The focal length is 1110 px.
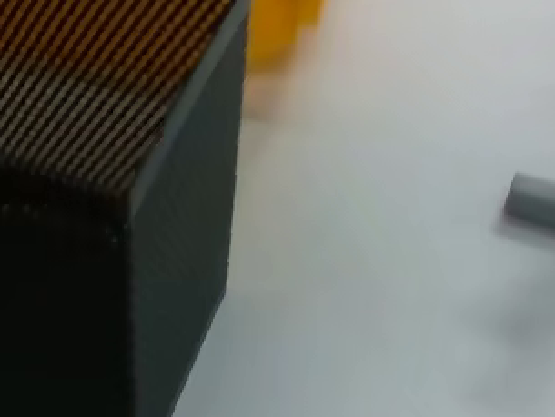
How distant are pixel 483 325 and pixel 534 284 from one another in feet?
0.074

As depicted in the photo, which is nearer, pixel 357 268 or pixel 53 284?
pixel 53 284

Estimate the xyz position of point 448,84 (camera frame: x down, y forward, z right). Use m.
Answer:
(-0.042, 0.391, 0.058)

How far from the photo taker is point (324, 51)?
39.9 centimetres

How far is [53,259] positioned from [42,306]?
0.055 feet

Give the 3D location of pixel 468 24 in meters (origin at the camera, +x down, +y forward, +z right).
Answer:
(-0.066, 0.415, 0.068)

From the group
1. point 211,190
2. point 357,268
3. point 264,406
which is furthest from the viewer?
point 357,268

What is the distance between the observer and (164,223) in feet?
0.733

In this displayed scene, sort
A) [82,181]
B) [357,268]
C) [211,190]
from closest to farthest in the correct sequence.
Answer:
[82,181]
[211,190]
[357,268]

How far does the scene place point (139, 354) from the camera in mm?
235

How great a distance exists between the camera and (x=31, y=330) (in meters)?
0.234

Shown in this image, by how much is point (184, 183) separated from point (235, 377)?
89 mm

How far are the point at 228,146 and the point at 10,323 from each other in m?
0.067

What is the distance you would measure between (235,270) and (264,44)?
0.077 metres

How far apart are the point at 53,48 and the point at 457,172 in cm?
14.9

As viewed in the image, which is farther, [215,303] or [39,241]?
[215,303]

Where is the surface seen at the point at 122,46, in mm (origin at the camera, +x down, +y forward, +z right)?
(-39, 262, -37)

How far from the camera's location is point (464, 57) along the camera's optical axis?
0.402m

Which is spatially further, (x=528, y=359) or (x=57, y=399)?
(x=528, y=359)

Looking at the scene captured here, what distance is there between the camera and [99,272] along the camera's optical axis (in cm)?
21.2

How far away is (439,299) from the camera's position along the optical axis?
1.070 ft

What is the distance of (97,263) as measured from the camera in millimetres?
210

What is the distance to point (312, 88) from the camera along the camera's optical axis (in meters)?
0.386
